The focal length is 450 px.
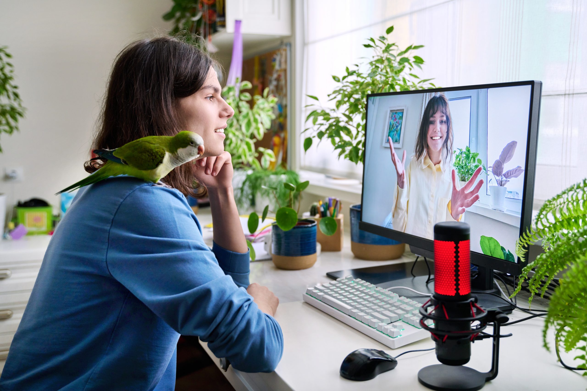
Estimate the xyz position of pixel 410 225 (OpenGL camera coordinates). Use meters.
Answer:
(0.28, -0.07, -1.06)

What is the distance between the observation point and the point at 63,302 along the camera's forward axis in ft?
2.32

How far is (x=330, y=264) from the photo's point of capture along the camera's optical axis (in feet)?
4.46

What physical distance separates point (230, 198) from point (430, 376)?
25.9 inches

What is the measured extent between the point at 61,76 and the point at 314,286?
2206 mm

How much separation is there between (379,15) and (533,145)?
1.09m

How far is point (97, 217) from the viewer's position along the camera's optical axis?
697 mm

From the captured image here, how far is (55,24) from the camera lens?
8.27ft

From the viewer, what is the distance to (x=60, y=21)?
2533 millimetres

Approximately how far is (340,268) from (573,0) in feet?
2.89

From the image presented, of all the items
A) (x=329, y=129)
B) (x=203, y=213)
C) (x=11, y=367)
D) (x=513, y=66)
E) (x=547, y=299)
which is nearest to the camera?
(x=11, y=367)

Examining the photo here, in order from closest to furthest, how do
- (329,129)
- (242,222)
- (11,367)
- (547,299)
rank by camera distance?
(11,367)
(547,299)
(329,129)
(242,222)

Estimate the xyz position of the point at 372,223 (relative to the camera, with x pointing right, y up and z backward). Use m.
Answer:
(0.21, -0.08, -1.20)

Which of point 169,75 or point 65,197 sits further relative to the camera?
point 65,197

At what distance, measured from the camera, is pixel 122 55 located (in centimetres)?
90

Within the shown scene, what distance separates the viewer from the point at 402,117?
3.55ft

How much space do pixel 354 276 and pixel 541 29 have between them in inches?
30.5

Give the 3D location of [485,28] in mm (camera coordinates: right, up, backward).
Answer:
(541, 471, -1262)

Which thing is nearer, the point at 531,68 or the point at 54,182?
the point at 531,68

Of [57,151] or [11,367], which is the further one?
[57,151]

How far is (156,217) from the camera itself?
67cm

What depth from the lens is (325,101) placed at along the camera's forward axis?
2.06 m

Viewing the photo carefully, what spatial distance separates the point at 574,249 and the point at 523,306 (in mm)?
507
